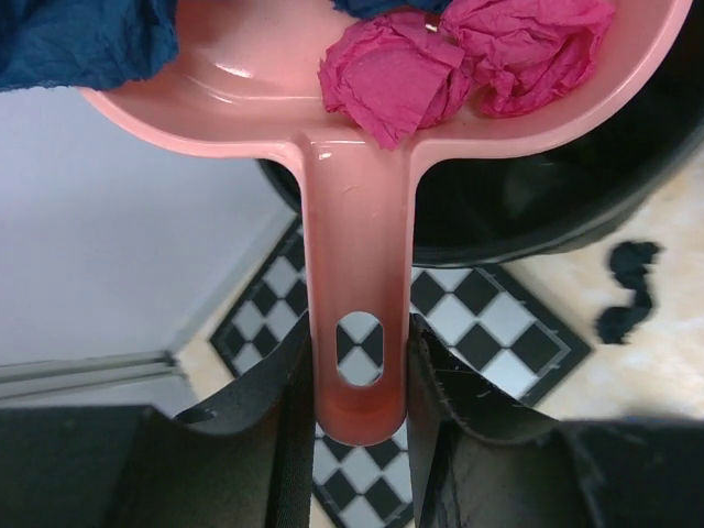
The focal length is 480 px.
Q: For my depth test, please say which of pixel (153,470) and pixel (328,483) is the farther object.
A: pixel (328,483)
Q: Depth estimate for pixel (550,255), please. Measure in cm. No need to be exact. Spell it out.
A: forty-two centimetres
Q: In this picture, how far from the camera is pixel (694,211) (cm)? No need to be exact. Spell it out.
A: thirty-seven centimetres
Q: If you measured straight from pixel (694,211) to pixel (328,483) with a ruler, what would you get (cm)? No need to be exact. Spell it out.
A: forty-three centimetres
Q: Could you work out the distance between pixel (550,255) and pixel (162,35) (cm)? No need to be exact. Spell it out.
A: thirty-eight centimetres
